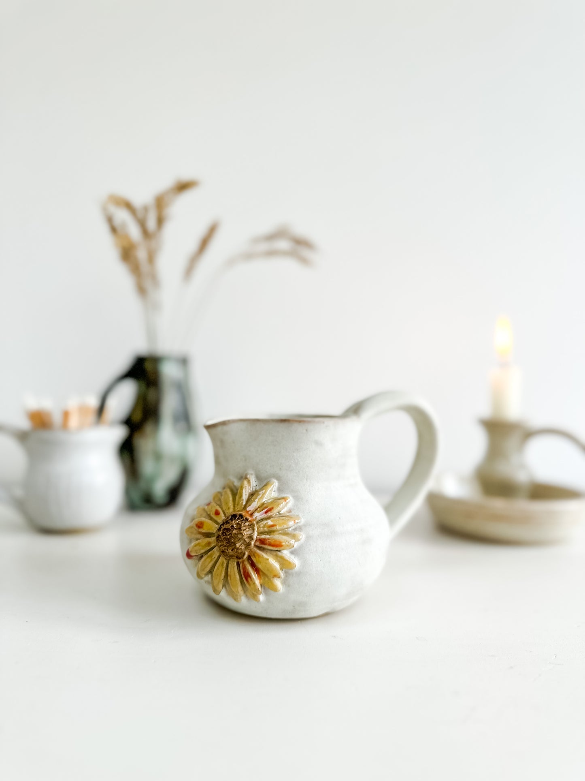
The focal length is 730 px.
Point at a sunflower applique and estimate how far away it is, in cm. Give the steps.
Position in the image: (244, 539)
Opposite edges: (230, 595), (254, 476)
Apparent size = sqrt((254 - 230)**2 + (595 - 476)**2) = 121 px
Real size ~ 5.6 cm
Depth = focal length * real size / apparent size = 730 * 5.6 / 121 = 33.8 cm
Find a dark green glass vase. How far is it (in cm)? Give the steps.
Position in the image: (157, 432)
Opposite edges: (154, 508), (160, 355)
Apparent size = sqrt((160 - 154)**2 + (508 - 355)**2) = 153 px
Real size ~ 11.1 cm
Depth = focal length * real size / apparent size = 730 * 11.1 / 153 = 53.0 cm
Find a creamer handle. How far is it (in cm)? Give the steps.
Position in the image: (421, 456)
Opposite edges: (396, 390), (409, 520)
Apparent size = sqrt((409 - 396)**2 + (520 - 390)**2) = 131 px
Real size ~ 7.0 cm
Depth = focal length * real size / apparent size = 730 * 7.0 / 131 = 39.0 cm
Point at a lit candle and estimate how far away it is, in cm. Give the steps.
Position in the image: (505, 375)
Opposite edges: (502, 316), (507, 419)
Apparent size = sqrt((507 - 502)**2 + (419 - 316)**2) = 103 px
Real size ~ 7.2 cm
Depth = focal length * real size / apparent size = 730 * 7.2 / 103 = 51.0 cm
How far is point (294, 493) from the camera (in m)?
0.348
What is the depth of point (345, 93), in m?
0.603
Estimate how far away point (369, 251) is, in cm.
60.9
